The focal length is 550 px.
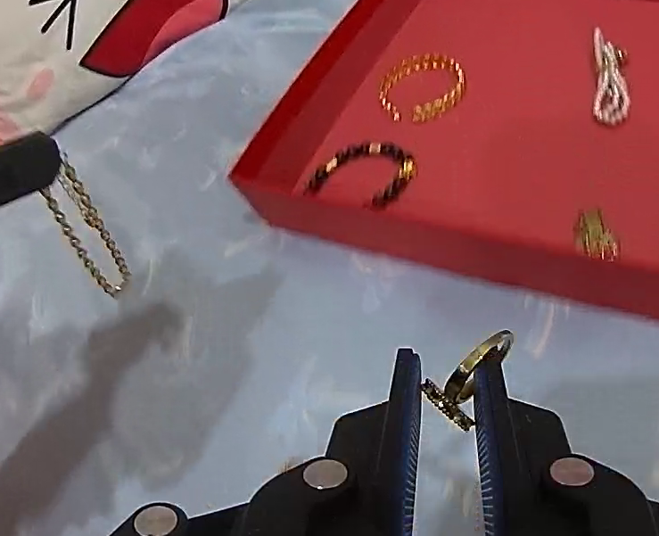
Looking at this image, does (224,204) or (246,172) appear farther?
(224,204)

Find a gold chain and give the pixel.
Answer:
(94, 222)

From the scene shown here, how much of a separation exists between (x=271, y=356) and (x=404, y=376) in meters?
0.176

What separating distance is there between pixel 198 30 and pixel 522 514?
2.010ft

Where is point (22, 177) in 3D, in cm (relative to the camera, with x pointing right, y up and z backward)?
(-10.6, 2.8, -16.6)

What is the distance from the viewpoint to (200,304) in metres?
0.325

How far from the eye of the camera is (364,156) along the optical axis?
0.338m

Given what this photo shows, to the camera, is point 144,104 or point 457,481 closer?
point 457,481

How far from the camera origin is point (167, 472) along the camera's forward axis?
261mm

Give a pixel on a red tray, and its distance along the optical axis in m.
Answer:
[473, 248], 0.232 m

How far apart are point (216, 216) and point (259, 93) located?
144mm

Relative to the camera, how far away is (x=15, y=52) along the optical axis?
0.527m

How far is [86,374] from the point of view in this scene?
1.070 ft

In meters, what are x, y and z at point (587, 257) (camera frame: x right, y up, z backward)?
(0.097, 0.003, -0.193)

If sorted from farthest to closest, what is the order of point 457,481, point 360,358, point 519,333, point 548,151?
point 548,151
point 360,358
point 519,333
point 457,481

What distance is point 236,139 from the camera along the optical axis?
0.422 meters

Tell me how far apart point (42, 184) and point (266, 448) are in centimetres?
15.1

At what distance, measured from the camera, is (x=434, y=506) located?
204 millimetres

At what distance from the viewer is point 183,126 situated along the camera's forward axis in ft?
1.549
